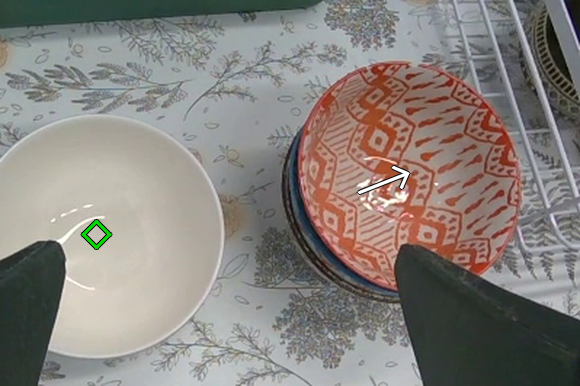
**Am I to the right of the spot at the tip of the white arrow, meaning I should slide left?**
No.

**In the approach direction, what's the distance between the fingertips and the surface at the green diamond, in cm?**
I'd say 10.3 cm.

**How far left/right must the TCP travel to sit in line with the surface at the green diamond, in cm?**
Close to 7.7 cm left.

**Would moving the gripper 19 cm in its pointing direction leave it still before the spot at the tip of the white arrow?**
No.

